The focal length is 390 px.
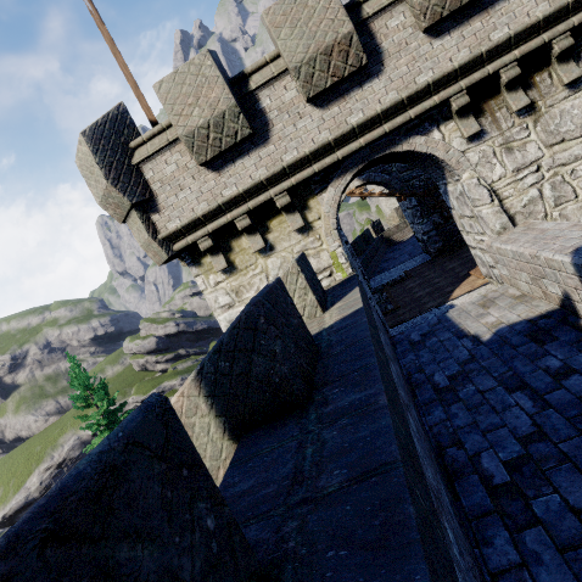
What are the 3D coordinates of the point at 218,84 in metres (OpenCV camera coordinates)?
(-1.43, -4.06, 7.30)

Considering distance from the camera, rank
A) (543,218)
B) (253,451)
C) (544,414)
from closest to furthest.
(253,451), (544,414), (543,218)

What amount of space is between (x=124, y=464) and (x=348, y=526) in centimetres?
113

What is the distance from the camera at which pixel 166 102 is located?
7.50 meters

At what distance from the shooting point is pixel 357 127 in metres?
7.62

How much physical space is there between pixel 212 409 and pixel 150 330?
236 feet

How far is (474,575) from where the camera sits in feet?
8.71

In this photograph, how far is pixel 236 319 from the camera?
3.29 metres

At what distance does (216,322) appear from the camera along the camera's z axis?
7626 cm

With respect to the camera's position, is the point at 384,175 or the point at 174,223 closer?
the point at 174,223

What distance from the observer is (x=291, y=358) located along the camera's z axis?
11.2 feet

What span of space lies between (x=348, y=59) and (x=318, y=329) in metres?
5.22

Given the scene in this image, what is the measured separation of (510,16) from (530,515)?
8.03 metres

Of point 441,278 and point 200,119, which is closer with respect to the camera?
point 200,119

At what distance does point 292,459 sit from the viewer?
2.65 m

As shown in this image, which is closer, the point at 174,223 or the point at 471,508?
the point at 471,508

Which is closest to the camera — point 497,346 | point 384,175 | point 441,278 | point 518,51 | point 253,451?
point 253,451

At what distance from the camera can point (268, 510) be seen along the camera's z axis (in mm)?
2280

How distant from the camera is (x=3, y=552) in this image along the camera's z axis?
868mm

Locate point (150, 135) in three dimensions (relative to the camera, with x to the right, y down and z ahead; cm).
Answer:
(-309, -342, 821)

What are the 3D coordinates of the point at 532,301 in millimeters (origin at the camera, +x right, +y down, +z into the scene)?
(4254, 149, 7033)

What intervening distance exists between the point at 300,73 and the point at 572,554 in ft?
24.8

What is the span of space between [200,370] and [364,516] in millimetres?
1922
